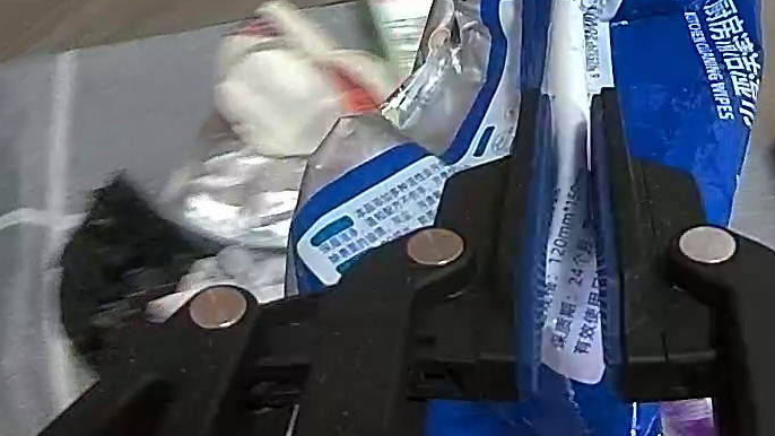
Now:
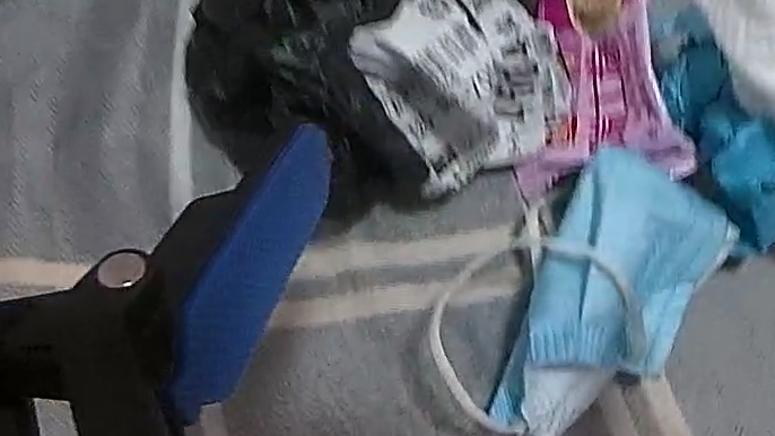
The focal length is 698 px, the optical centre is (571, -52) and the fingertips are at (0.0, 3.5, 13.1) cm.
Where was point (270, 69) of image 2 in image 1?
[96, 329]
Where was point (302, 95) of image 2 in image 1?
[119, 349]
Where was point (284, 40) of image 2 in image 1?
[102, 308]
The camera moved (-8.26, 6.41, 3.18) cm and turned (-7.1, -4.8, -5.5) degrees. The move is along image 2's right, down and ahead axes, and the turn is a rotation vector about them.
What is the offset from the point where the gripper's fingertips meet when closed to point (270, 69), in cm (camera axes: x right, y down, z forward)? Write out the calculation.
Match in image 1: (96, 329)
Lens distortion: too large to triangulate
Estimated depth ≈ 17.3 cm
Right of the camera ≈ -8.1 cm
Down from the camera ≈ 3.3 cm
From the fingertips = (right, down, depth) − fingertips = (-8.1, 3.3, 17.3) − (0.0, 3.5, 13.1) = (-8.1, -0.2, 4.2) cm
Between the fingers? no
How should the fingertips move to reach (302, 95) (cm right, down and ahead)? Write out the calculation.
Match in image 1: (119, 349)
Lens distortion: too large to triangulate
Estimated depth ≈ 17.4 cm
Right of the camera ≈ -7.2 cm
Down from the camera ≈ 3.9 cm
From the fingertips = (right, down, depth) − fingertips = (-7.2, 3.9, 17.4) − (0.0, 3.5, 13.1) = (-7.2, 0.4, 4.3) cm
Between the fingers? no
